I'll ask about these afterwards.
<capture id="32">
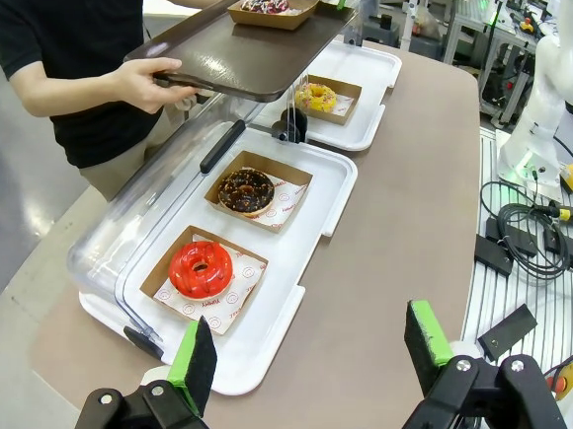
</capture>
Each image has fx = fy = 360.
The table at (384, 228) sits 23.1 inches from the camera.
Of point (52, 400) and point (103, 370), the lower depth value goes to point (103, 370).
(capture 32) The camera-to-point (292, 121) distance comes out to 25.2 inches.
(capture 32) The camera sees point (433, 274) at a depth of 21.1 inches.
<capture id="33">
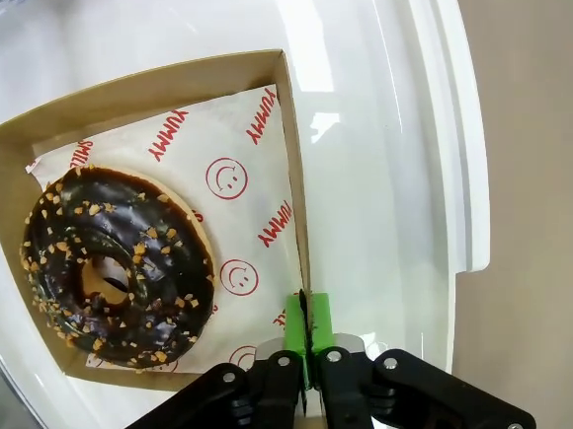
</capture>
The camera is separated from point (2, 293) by 6.8 inches.
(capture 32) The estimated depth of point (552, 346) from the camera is 23.1 inches.
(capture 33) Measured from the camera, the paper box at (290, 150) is 5.2 inches away.
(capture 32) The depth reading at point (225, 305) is 19.2 inches.
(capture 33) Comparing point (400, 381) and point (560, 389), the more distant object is point (560, 389).
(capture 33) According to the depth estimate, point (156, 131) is 5.5 inches from the camera.
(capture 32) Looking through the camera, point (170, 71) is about 18.6 inches away.
